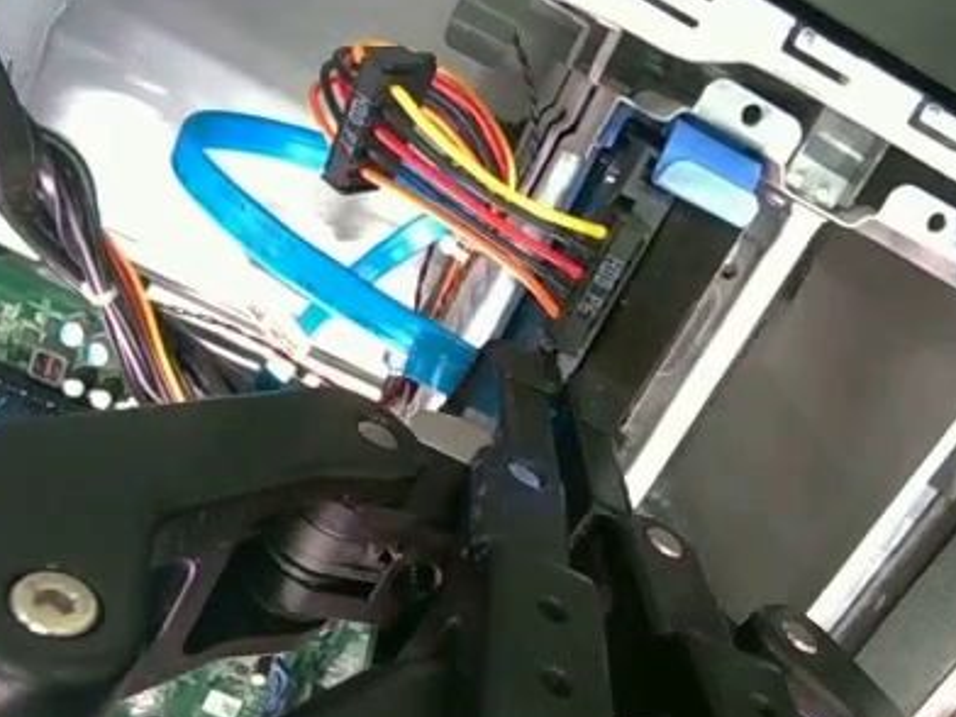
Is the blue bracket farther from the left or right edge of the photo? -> Left
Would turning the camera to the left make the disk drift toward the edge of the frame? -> Yes
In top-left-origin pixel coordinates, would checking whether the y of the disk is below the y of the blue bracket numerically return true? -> No
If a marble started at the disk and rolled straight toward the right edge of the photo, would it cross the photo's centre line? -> No
